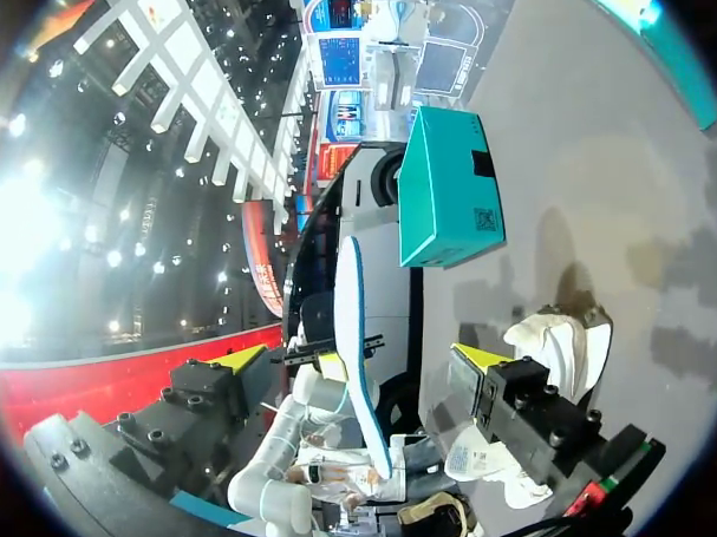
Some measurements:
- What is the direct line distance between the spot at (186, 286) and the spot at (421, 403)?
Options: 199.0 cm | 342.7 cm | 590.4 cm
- 590.4 cm
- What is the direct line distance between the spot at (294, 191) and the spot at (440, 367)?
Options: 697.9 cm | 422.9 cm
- 697.9 cm
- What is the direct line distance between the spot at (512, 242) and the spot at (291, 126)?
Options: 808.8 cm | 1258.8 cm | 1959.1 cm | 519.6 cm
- 808.8 cm
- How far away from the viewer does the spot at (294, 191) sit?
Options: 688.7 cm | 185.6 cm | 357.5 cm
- 688.7 cm
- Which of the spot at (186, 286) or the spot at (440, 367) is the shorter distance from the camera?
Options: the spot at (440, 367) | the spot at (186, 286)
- the spot at (440, 367)
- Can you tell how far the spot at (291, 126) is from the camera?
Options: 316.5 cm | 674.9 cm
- 674.9 cm
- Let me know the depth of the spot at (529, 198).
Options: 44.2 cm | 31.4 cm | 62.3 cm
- 31.4 cm
